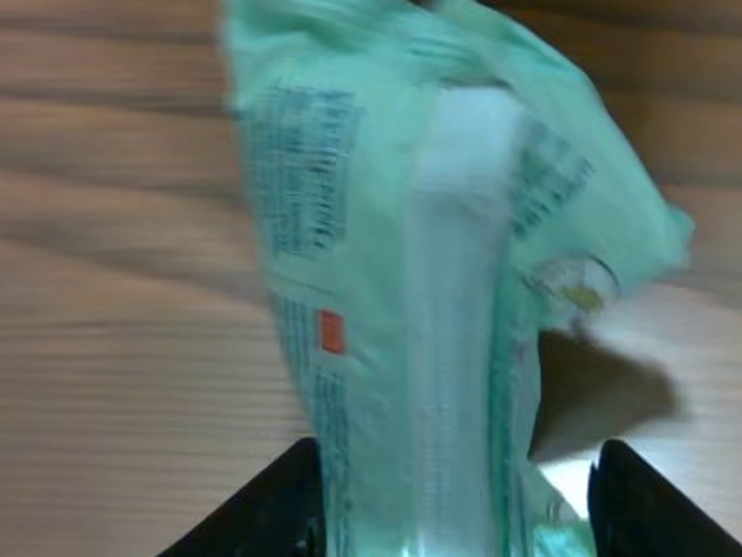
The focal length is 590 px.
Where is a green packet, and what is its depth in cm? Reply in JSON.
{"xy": [464, 218], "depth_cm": 8.4}
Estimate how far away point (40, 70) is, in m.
0.100
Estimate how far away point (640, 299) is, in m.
0.110
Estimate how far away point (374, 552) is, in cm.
9.3
